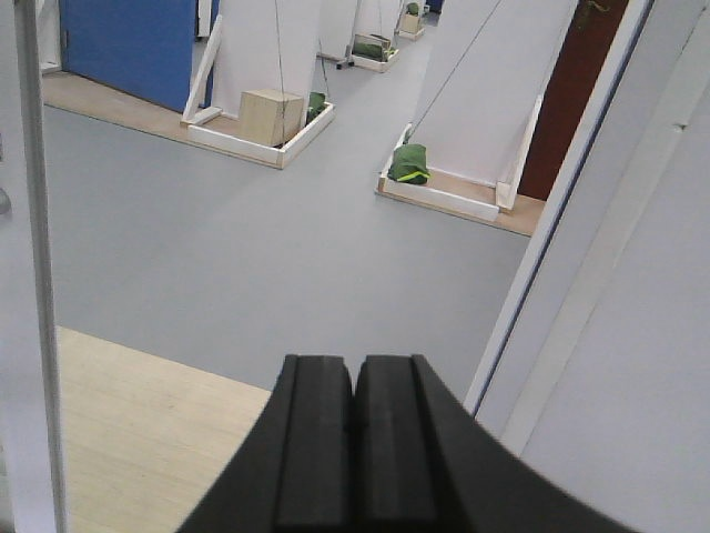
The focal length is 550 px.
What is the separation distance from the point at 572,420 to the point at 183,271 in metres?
1.502

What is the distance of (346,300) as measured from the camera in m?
1.879

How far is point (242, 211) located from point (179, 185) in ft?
1.078

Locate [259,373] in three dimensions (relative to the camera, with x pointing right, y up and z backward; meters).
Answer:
(-0.257, -0.344, -1.492)

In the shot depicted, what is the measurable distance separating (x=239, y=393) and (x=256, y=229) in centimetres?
90.6

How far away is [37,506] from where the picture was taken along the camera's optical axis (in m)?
0.847

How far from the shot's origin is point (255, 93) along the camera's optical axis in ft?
9.011

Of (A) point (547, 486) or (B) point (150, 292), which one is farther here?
(B) point (150, 292)

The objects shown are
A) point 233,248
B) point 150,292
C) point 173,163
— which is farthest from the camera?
point 173,163

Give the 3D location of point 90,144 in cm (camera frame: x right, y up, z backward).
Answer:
(-123.7, 48.1, -260.2)

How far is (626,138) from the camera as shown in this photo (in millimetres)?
439

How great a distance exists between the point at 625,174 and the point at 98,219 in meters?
1.959

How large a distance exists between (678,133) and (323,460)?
45.4cm

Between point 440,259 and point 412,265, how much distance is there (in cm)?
16.1

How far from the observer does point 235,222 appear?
2.203 meters

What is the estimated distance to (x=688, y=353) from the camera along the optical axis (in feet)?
1.657

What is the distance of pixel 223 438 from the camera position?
4.194ft

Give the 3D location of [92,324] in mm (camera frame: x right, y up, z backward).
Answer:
(-725, -216, -1537)

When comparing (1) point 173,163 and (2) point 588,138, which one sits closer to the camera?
(2) point 588,138

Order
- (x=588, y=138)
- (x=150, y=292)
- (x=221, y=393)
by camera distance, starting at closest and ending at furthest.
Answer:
1. (x=588, y=138)
2. (x=221, y=393)
3. (x=150, y=292)

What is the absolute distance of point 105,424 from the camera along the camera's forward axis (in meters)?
1.249

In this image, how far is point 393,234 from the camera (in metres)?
2.373

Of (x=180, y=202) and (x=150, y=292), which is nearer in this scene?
(x=150, y=292)
